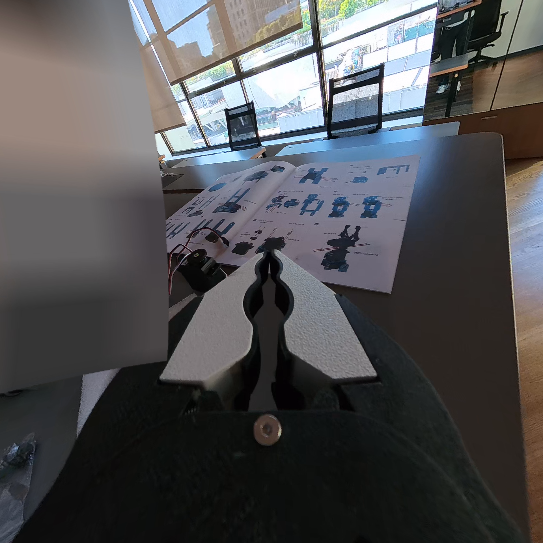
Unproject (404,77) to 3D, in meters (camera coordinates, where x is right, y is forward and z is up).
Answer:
(1.462, 2.497, 2.131)

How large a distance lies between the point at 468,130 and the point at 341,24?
69.82 inches

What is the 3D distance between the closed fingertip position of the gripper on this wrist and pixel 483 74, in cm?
278.7

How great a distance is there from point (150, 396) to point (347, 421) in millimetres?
50

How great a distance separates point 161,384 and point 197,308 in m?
0.03

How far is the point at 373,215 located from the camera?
272 mm

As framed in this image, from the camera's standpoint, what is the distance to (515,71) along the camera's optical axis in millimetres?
1700

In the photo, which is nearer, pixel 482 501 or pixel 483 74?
pixel 482 501

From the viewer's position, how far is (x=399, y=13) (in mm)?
2214

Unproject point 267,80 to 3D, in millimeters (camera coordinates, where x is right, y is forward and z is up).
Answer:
(-57, 3191, 2680)

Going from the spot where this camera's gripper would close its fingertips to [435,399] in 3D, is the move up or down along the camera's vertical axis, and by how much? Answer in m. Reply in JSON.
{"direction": "down", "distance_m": 0.047}

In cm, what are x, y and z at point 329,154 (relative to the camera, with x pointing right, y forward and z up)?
(11.4, 45.3, 23.3)

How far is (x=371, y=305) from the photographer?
0.610ft

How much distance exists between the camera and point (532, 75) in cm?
167.2

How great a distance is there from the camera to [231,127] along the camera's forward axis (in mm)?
2698

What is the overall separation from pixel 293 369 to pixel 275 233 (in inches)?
9.56

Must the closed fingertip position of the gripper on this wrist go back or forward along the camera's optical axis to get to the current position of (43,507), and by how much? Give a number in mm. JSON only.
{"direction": "back", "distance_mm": 110}

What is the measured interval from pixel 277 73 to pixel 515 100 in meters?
2.60

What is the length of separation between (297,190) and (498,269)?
0.27m

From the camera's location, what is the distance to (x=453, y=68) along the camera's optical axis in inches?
69.43

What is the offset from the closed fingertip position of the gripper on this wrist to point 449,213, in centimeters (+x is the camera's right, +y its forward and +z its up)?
(18.7, 8.4, 4.7)

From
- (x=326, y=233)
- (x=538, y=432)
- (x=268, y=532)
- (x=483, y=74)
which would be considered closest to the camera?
(x=268, y=532)

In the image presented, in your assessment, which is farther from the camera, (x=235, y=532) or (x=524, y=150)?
(x=524, y=150)

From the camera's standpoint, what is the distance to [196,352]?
72 mm

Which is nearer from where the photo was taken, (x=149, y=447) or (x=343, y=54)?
(x=149, y=447)

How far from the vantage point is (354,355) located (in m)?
0.07

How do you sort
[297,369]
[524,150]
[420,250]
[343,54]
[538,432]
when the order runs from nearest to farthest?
[297,369], [420,250], [538,432], [524,150], [343,54]
